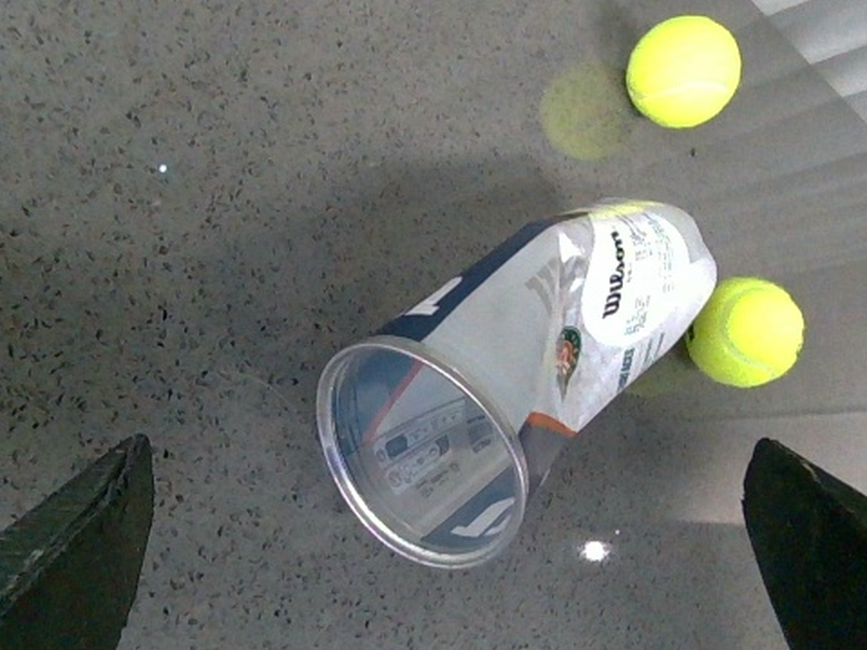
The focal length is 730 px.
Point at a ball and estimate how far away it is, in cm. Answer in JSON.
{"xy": [685, 69], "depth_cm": 43.1}
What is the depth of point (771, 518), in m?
0.094
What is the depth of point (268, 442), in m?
0.227
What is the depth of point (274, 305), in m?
0.237
